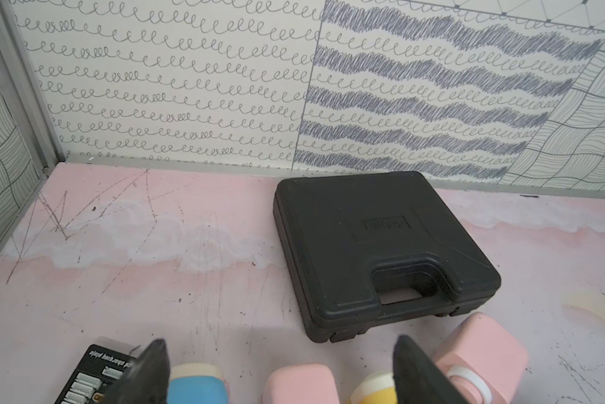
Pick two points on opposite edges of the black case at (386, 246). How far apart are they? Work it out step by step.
Physical span ≈ 18.6 cm
Opposite edges: (371, 174), (403, 320)
Span in the image = sqrt((403 - 371)^2 + (320 - 174)^2) = 149 px
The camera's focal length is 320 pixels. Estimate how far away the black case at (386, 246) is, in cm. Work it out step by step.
Depth = focal length * physical span / span in the image = 320 * 18.6 / 149 = 39.9 cm
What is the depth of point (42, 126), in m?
0.466
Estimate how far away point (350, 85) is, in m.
0.480
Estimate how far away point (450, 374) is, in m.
0.288
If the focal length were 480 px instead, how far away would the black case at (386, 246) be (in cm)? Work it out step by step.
Depth = focal length * physical span / span in the image = 480 * 18.6 / 149 = 59.9 cm
